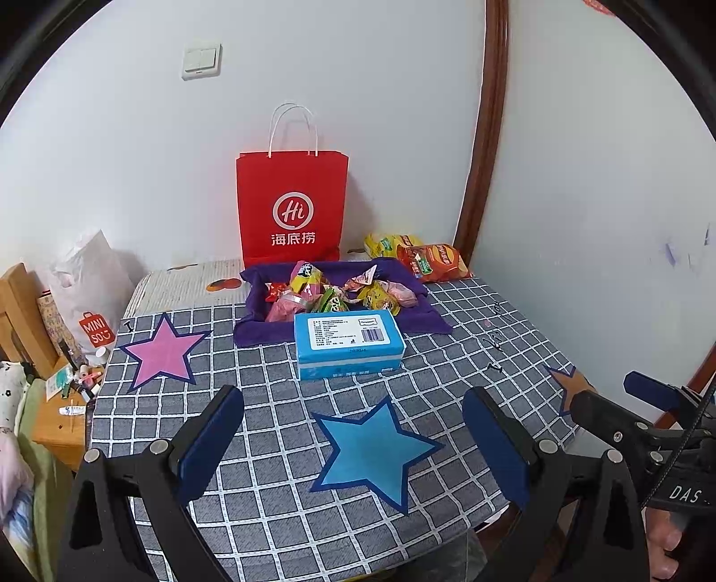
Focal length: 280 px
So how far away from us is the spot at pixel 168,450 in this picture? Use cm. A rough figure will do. 6
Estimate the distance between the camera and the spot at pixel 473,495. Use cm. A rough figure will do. 26
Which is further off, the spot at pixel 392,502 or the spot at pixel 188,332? spot at pixel 188,332
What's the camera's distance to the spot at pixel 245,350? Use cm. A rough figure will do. 42
